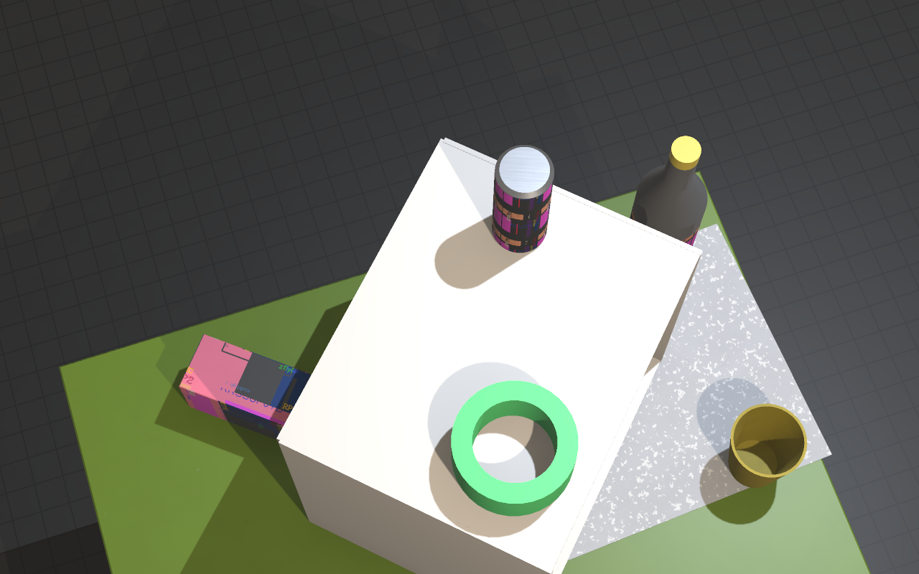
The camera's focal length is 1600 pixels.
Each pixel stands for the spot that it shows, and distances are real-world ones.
distance from the point at x=754, y=484 to the point at x=430, y=440 - 0.46 meters
Euclidean the can at x=522, y=198–the point at x=707, y=551 - 0.55 meters
the box at x=242, y=386 distance to camera - 1.74 meters
range to the can at x=522, y=198 - 1.41 meters
the point at x=430, y=440 distance from lens - 1.46 meters
